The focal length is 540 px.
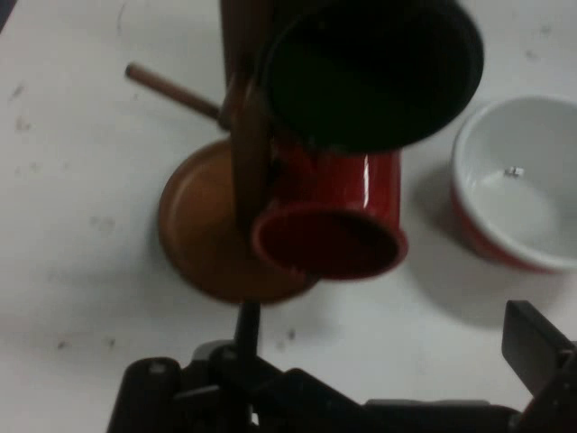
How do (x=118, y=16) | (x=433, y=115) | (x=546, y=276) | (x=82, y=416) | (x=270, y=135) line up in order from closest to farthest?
1. (x=433, y=115)
2. (x=270, y=135)
3. (x=82, y=416)
4. (x=546, y=276)
5. (x=118, y=16)

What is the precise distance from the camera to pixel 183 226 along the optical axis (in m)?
0.430

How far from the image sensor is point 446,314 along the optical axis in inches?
16.70

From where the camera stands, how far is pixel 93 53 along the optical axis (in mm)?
524

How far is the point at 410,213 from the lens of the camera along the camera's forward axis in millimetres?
462

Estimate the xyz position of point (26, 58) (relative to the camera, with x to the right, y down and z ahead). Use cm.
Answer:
(-24.7, -14.9, 51.8)

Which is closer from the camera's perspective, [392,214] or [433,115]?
[433,115]

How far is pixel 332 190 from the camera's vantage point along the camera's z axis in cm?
31.7

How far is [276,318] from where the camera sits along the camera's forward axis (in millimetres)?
415

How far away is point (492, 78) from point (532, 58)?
5.1 cm

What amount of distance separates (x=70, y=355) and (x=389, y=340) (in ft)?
0.766

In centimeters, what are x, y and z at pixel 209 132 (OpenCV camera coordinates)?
(-7.1, -7.5, 49.0)

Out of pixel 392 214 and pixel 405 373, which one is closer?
pixel 392 214

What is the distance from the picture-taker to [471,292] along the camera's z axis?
1.422 ft

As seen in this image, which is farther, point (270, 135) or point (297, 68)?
point (270, 135)

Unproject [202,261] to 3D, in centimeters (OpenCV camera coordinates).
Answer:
(-6.7, 3.5, 42.1)

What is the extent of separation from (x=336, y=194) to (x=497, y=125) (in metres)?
0.201

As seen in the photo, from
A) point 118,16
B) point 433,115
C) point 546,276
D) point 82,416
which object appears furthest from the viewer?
point 118,16

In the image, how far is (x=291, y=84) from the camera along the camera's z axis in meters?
0.259

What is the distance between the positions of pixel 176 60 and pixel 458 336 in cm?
35.5

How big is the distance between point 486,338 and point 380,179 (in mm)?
170

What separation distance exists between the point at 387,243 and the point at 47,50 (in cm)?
38.1

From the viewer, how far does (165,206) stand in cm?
43.4
